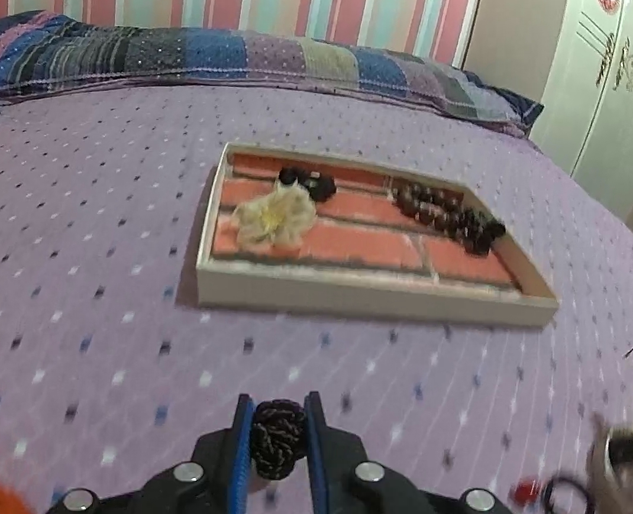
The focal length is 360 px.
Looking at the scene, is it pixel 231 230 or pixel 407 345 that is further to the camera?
pixel 231 230

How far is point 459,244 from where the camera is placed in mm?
399

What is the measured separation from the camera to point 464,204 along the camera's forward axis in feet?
1.590

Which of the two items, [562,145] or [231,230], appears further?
[562,145]

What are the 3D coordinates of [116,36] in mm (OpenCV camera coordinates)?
(-575, -706, 846)

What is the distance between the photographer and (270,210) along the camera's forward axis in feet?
1.046

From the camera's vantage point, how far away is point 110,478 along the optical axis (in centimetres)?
13.0

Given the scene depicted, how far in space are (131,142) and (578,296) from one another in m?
0.653

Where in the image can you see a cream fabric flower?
(272, 216)

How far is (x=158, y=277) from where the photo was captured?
25.7cm

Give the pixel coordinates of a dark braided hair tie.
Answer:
(275, 443)

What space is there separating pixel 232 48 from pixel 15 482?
1.014m

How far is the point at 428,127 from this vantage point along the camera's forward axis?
896 millimetres

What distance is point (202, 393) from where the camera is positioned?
18.7cm

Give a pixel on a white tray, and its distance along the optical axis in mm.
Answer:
(370, 301), 258 mm

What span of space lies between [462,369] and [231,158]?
0.337 m

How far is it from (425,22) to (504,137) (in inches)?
30.70

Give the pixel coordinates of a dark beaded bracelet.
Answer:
(447, 210)

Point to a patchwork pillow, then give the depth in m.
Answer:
(216, 62), 0.842 m

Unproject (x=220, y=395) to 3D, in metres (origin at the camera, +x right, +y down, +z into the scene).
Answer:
(-0.053, 0.077, 0.188)

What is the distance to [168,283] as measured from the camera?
0.255 meters

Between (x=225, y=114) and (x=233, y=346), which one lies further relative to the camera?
(x=225, y=114)
